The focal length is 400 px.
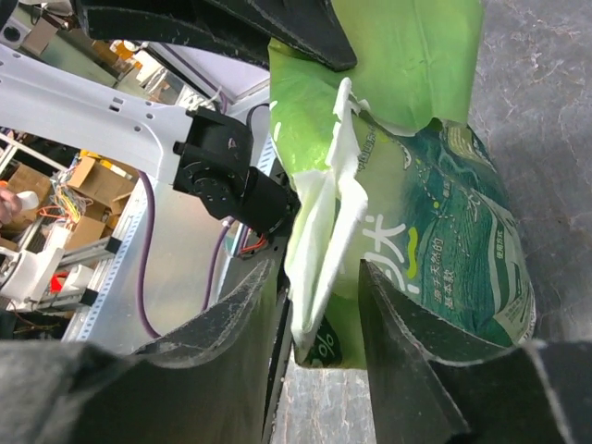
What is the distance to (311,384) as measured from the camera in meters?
0.35

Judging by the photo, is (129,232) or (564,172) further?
(129,232)

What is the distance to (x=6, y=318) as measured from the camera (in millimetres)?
958

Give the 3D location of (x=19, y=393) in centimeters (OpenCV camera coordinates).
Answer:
(-2.2, 1.4, 3.3)

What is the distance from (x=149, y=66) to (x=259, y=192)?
3.419 ft

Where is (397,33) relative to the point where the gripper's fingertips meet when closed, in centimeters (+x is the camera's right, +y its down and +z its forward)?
(4.2, -11.0, 4.3)

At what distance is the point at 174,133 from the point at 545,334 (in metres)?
0.34

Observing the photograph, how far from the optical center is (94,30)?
0.624 ft

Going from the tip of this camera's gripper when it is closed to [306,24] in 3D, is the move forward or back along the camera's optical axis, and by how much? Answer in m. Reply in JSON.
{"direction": "forward", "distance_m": 0.032}

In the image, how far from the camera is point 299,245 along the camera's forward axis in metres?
0.12

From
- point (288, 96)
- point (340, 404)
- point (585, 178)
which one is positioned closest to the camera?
point (288, 96)

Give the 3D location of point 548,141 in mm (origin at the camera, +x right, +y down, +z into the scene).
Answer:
(200, -64, 300)

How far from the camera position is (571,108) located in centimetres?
30.0

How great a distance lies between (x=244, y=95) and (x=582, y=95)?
22.86 inches

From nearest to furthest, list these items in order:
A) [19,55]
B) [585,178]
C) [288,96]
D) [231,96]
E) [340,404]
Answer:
1. [288,96]
2. [585,178]
3. [340,404]
4. [19,55]
5. [231,96]

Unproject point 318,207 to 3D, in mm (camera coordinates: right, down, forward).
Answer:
(7, -4, 123)

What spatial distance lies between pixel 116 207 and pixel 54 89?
314.1 centimetres

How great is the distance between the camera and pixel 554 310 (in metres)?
0.24

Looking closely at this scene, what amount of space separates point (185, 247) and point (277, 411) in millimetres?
337

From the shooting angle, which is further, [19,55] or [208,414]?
[19,55]

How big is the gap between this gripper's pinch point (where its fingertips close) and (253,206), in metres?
0.29

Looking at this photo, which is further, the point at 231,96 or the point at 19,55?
the point at 231,96

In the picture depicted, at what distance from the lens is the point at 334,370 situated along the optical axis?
33.8cm

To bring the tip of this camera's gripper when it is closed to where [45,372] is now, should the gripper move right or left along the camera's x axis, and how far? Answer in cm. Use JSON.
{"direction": "left", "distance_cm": 2.9}

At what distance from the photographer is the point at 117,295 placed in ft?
2.34

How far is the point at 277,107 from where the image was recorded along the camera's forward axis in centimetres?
16.3

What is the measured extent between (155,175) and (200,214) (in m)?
0.27
